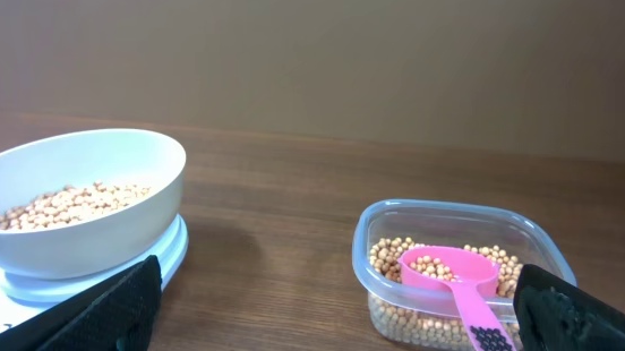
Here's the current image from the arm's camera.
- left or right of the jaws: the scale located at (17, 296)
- Left.
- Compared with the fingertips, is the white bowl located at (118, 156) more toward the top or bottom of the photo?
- Top.
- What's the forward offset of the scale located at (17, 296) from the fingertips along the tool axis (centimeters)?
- About 13 centimeters.
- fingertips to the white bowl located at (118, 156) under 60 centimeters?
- Yes.
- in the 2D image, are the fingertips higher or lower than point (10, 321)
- Higher.
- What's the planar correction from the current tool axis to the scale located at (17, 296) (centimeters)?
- 24 centimeters to the left; 14 centimeters down.
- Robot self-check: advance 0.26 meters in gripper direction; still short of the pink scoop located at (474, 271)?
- No.
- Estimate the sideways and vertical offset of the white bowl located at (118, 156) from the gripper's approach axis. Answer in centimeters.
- 23 centimeters to the left; 9 centimeters down.
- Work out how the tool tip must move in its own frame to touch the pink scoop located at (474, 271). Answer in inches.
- 4 inches to the right; 6 inches down; 6 inches forward.
